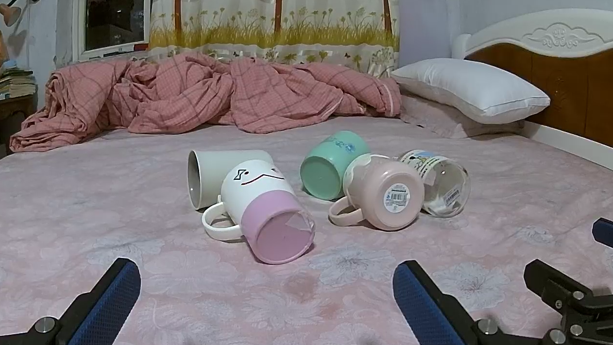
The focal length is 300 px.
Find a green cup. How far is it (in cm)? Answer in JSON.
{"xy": [332, 163], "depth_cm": 40.3}
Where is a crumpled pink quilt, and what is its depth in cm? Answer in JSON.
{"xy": [208, 93], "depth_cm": 101.2}
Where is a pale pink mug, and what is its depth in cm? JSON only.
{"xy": [385, 193], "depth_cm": 31.4}
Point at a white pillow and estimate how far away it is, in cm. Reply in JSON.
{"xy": [470, 88], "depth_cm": 75.6}
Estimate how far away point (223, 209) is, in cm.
35.2
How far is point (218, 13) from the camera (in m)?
1.176
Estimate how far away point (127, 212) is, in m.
0.380
